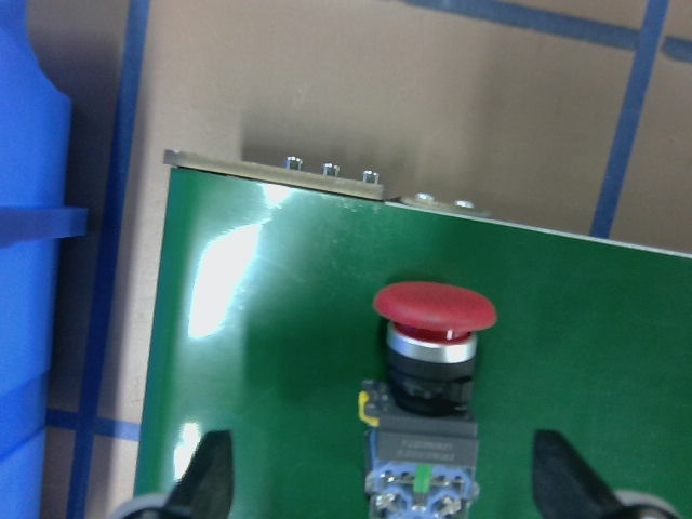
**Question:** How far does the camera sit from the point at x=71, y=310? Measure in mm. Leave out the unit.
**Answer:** 256

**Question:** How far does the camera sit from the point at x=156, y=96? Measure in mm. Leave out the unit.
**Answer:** 241

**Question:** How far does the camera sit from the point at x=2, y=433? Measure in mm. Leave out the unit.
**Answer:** 225

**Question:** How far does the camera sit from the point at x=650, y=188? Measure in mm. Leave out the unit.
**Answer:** 246

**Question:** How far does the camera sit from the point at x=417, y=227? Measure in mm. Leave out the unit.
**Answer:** 181

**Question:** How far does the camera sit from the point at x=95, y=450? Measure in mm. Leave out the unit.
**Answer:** 266

